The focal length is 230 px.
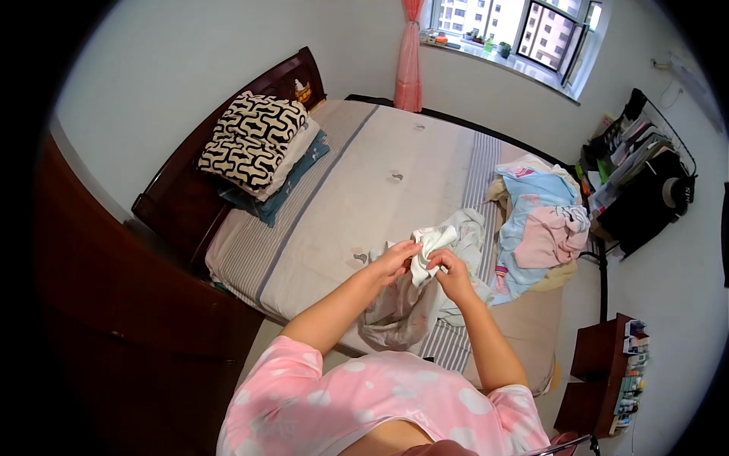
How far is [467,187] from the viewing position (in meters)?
1.417

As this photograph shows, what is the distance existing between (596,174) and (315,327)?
2.806 metres

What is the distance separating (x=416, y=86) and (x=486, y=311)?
243.0 cm

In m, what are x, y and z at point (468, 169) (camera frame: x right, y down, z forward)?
(0.572, -0.457, 1.488)

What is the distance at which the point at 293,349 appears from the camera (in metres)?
0.339

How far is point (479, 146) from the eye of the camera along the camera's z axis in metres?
1.642

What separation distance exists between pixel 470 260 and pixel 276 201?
1.162m

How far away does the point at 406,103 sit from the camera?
7.192 ft

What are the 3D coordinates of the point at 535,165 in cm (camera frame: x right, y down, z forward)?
(90.7, -42.6, 116.0)

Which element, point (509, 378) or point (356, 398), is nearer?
point (356, 398)

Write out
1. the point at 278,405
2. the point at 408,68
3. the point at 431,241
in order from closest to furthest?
1. the point at 278,405
2. the point at 431,241
3. the point at 408,68

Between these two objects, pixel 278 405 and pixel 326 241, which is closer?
pixel 278 405

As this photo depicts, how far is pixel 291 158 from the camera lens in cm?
118.4

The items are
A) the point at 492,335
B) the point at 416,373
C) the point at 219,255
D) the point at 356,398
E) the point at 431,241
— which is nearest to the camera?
the point at 356,398

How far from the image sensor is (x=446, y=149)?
1.594 metres

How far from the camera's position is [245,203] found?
4.174ft

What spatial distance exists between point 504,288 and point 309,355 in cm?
108.0

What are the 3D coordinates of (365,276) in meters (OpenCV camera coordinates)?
(-0.041, 0.081, 0.461)

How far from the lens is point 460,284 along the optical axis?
0.446 m

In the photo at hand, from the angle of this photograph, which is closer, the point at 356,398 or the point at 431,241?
the point at 356,398

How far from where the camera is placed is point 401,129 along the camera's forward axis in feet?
5.586

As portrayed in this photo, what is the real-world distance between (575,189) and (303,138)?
1.626 m

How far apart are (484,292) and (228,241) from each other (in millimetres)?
1510
